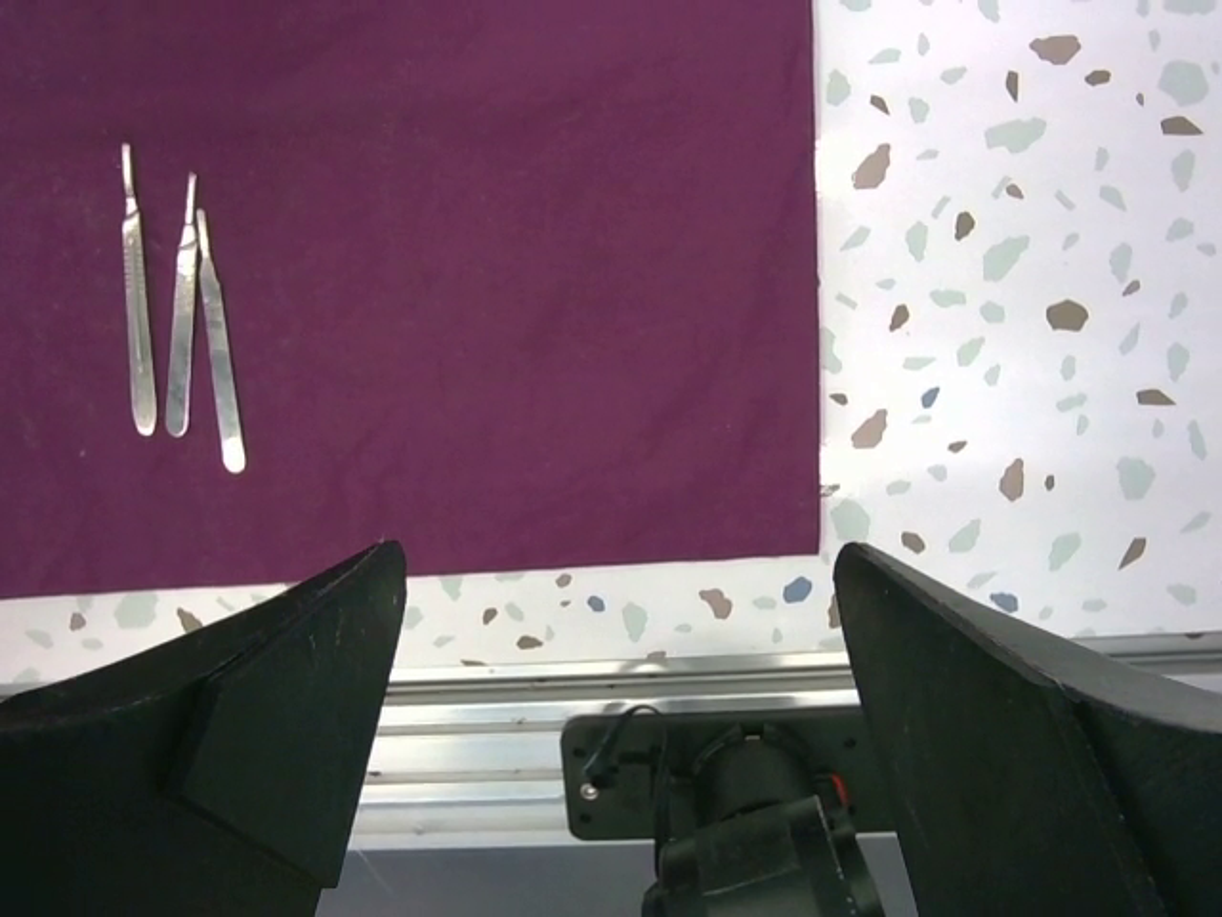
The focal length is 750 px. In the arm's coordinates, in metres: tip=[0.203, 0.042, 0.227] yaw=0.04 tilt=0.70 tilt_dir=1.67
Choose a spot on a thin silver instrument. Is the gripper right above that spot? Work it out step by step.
Thin silver instrument: at (210, 287)
Spot straight below the gripper: (646, 426)
Error right in the picture ~ -0.208 m
Error up in the picture ~ 0.066 m
Picture right, in the arm's axes = (cos(yaw), sin(yaw)) = (cos(0.04), sin(0.04)) = (0.999, 0.040)
Picture up, in the arm's axes = (-sin(yaw), cos(yaw)) = (-0.040, 0.999)
Move = error right * picture right + error up * picture up = -0.208 * (0.999, 0.040) + 0.066 * (-0.040, 0.999) = (-0.210, 0.058) m
Target = tip + move = (0.203, 0.042) + (-0.210, 0.058) = (-0.007, 0.100) m
Length of the move = sqrt((-0.210)**2 + 0.058**2) = 0.218 m
Lined up (within 0.02 m)? 0.218 >= 0.02, so no
